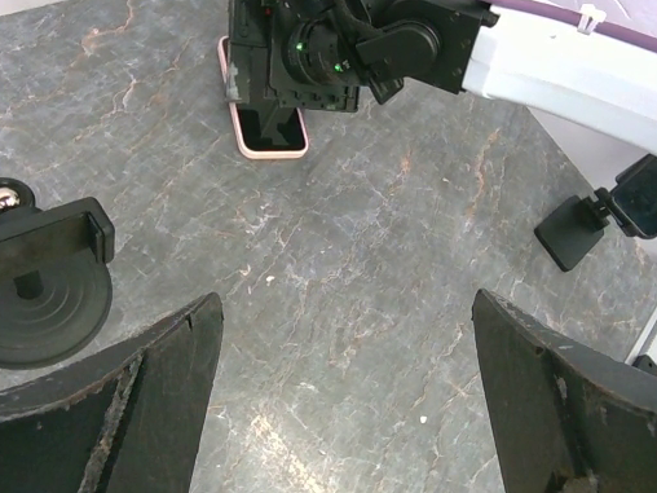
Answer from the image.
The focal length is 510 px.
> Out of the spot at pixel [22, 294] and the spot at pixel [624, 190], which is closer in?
Checking the spot at pixel [22, 294] against the spot at pixel [624, 190], the one with less depth is the spot at pixel [22, 294].
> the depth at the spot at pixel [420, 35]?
The camera depth at the spot at pixel [420, 35] is 314 millimeters.
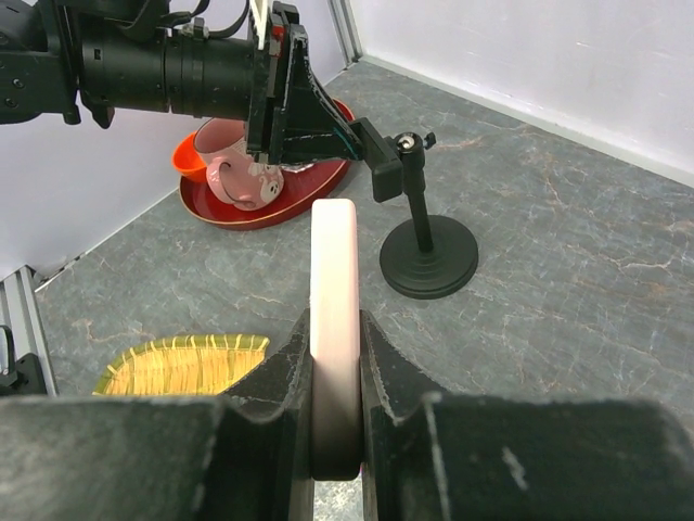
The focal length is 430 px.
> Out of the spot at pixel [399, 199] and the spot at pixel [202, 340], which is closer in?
Checking the spot at pixel [399, 199] against the spot at pixel [202, 340], the one with less depth is the spot at pixel [202, 340].
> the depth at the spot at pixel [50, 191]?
The camera depth at the spot at pixel [50, 191] is 680 millimeters.
